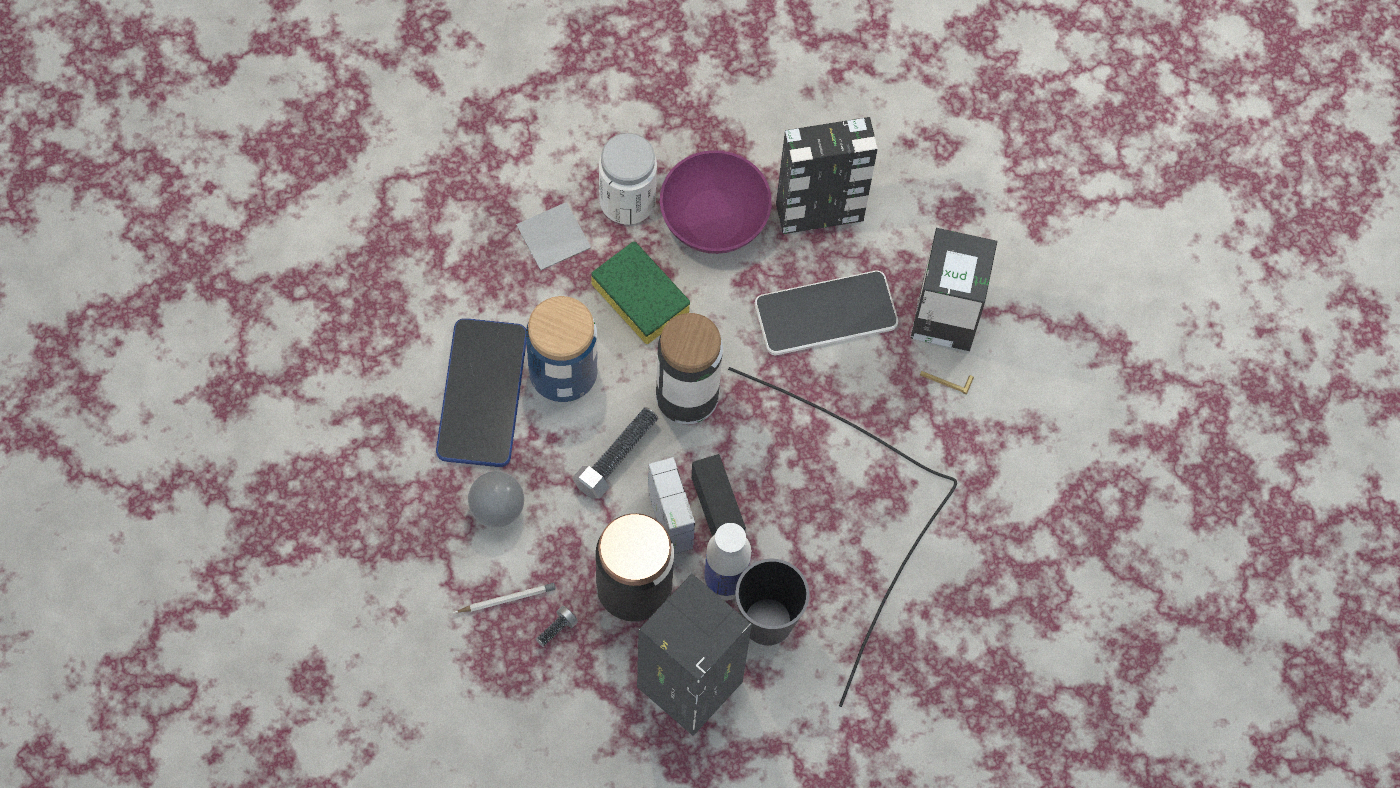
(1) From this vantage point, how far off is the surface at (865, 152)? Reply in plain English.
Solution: It's about 2.71 metres away.
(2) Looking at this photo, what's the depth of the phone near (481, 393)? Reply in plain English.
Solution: 2.77 metres from the camera.
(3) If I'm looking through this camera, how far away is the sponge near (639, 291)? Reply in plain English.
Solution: Roughly 2.79 metres.
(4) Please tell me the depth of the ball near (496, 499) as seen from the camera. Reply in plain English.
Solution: About 2.67 metres.
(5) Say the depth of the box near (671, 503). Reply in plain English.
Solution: 2.65 metres.
